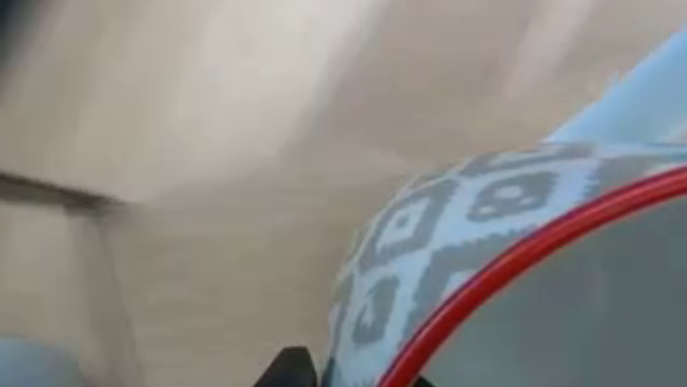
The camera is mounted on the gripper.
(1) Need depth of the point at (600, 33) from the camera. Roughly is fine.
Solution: approx. 0.24 m
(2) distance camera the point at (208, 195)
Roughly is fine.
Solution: approx. 0.23 m
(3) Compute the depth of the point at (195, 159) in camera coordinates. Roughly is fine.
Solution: approx. 0.23 m
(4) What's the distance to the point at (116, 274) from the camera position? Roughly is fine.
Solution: approx. 0.22 m
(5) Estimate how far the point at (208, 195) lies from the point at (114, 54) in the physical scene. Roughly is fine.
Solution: approx. 0.06 m
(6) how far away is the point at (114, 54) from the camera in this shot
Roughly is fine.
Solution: approx. 0.23 m
